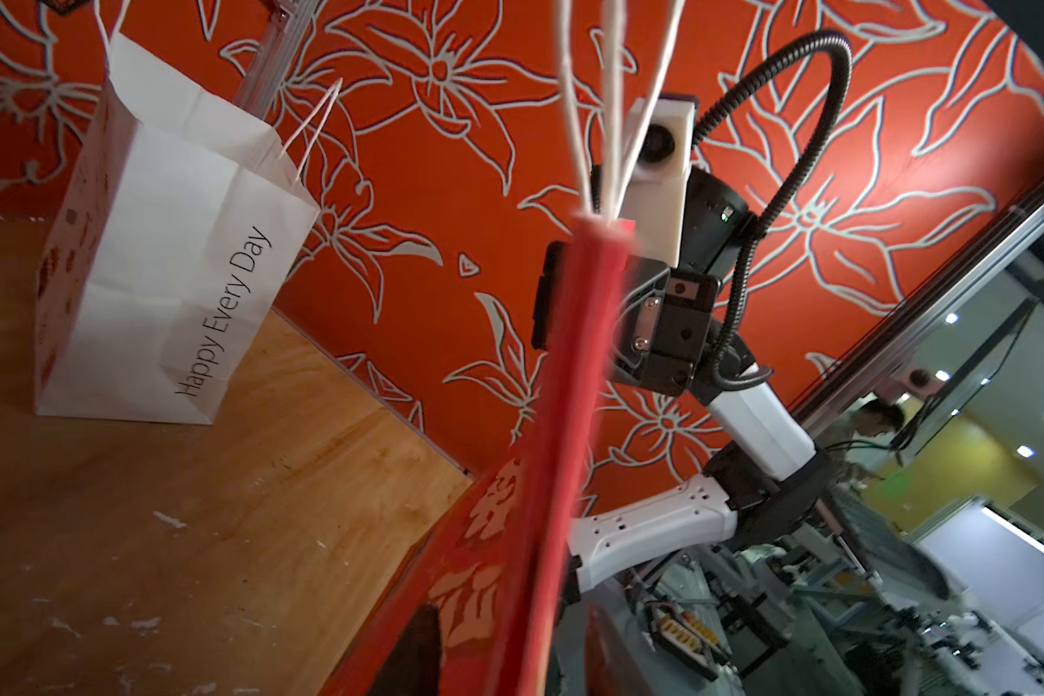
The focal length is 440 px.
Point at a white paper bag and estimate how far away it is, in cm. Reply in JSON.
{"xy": [189, 209], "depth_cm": 36.4}
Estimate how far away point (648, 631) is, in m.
0.779
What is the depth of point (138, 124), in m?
0.307
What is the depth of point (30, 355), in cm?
42.1
